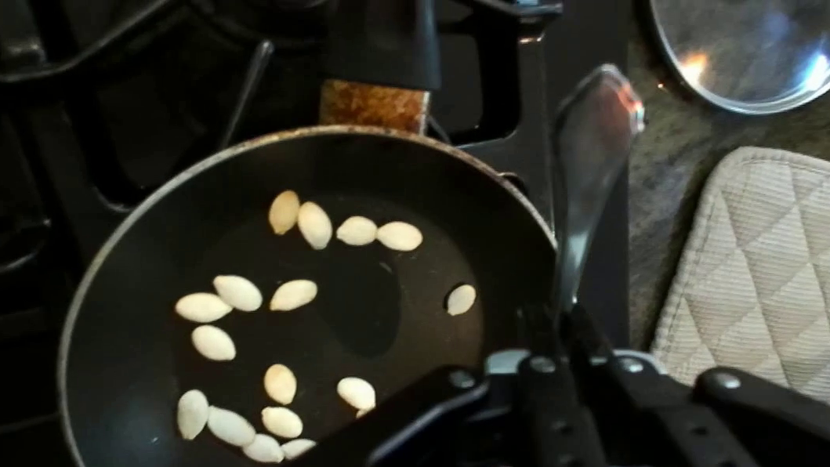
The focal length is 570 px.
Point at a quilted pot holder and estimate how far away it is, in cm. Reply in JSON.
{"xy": [806, 222], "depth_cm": 40.0}
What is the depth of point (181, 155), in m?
0.270
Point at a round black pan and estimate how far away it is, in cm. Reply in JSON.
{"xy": [374, 331], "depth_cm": 26.4}
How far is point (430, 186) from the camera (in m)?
0.236
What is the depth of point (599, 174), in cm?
14.2
